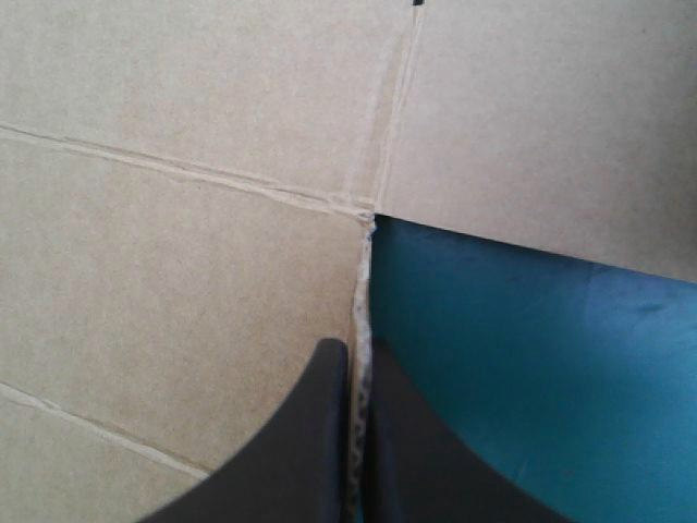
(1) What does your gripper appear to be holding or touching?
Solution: My jaws appear to be closed around the edge of a piece of brown cardboard.
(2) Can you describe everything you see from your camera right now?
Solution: I see creased brown cardboard filling most of the view, with a smooth blue-teal surface at the lower right. My dark gripper jaws come in from the bottom, on either side of a cardboard edge.
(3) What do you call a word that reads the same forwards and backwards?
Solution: A word that reads the same both ways is called a palindrome.
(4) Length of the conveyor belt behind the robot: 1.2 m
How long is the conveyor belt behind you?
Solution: The conveyor belt behind me is 1.2 m long.
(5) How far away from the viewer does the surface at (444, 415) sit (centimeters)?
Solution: 16.6 cm.
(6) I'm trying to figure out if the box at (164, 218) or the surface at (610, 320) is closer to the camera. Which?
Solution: The surface at (610, 320).
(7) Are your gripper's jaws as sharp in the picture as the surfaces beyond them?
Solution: No, the jaws look blurry, while the creases beyond them are clearer.
